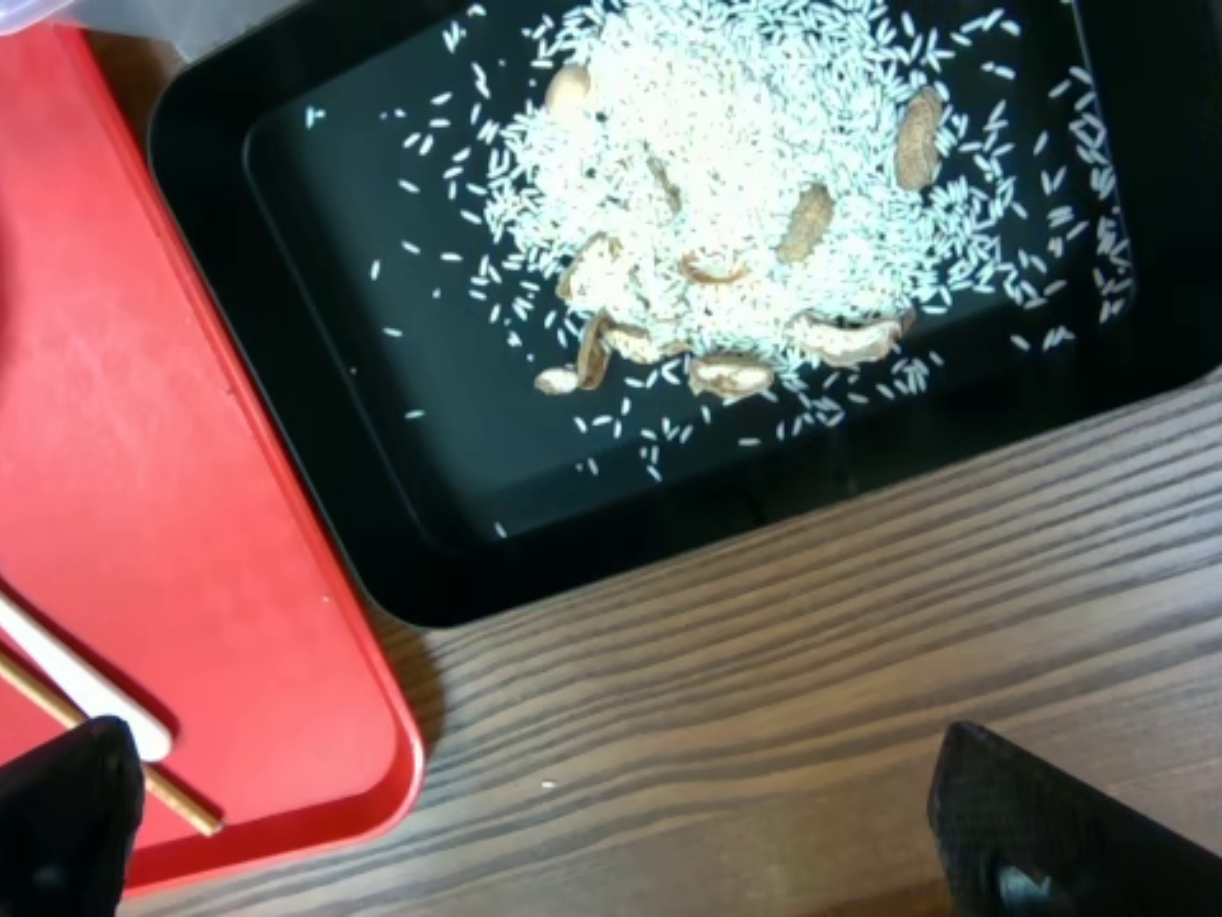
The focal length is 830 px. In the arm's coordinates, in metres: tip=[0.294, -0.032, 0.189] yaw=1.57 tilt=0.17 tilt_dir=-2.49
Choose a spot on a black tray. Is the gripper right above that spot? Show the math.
Black tray: at (477, 523)
Spot straight below the gripper: (595, 392)
Gap right in the picture ~ -0.042 m
Gap up in the picture ~ -0.051 m
Picture right, in the arm's axes = (cos(yaw), sin(yaw)) = (cos(1.57), sin(1.57)) = (0.001, 1.000)
Picture up, in the arm's axes = (-sin(yaw), cos(yaw)) = (-1.000, 0.001)
Move = gap right * picture right + gap up * picture up = -0.042 * (0.001, 1.000) + (-0.051) * (-1.000, 0.001) = (0.051, -0.042) m
Target = tip + move = (0.294, -0.032) + (0.051, -0.042) = (0.345, -0.074) m
Length of the move = sqrt(0.051**2 + (-0.042)**2) = 0.066 m
Lined up (within 0.02 m)? 0.066 >= 0.02, so no
